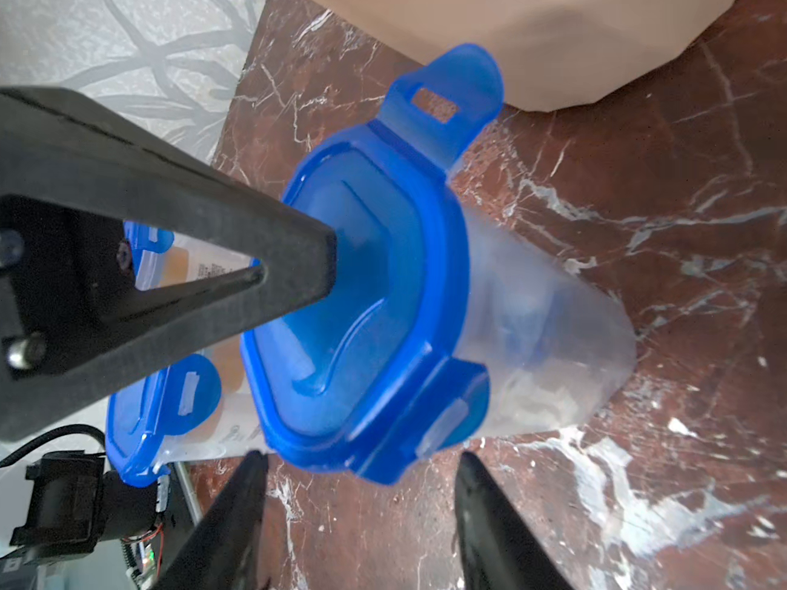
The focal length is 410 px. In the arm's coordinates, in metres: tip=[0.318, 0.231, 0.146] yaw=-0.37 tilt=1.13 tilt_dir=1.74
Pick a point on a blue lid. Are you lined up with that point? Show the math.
Blue lid: pixel (355, 278)
Going straight down, the gripper lands at: (358, 467)
Error right in the picture ≈ 0.007 m
Error up in the picture ≈ 0.039 m
Picture right, in the arm's axes = (cos(yaw), sin(yaw)) = (cos(-0.37), sin(-0.37)) = (0.932, -0.362)
Picture up, in the arm's axes = (-sin(yaw), cos(yaw)) = (0.362, 0.932)
Move = error right × picture right + error up × picture up = 0.007 × (0.932, -0.362) + 0.039 × (0.362, 0.932) = (0.021, 0.034) m
New position = tip + move = (0.318, 0.231) + (0.021, 0.034) = (0.339, 0.265) m
Distance to move = √(0.021² + 0.034²) = 0.040 m
Lined up (within 0.02 m)? 0.040 ≥ 0.02, so no
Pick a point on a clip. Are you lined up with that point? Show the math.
Clip: pixel (455, 415)
Going straight down, the gripper lands at: (358, 467)
Error right in the picture ≈ 0.024 m
Error up in the picture ≈ 0.010 m
Picture right, in the arm's axes = (cos(yaw), sin(yaw)) = (cos(-0.37), sin(-0.37)) = (0.932, -0.362)
Picture up, in the arm's axes = (-sin(yaw), cos(yaw)) = (0.362, 0.932)
Move = error right × picture right + error up × picture up = 0.024 × (0.932, -0.362) + 0.010 × (0.362, 0.932) = (0.026, 0.001) m
New position = tip + move = (0.318, 0.231) + (0.026, 0.001) = (0.344, 0.232) m
Distance to move = √(0.026² + 0.001²) = 0.026 m
Lined up (within 0.02 m)? 0.026 ≥ 0.02, so no
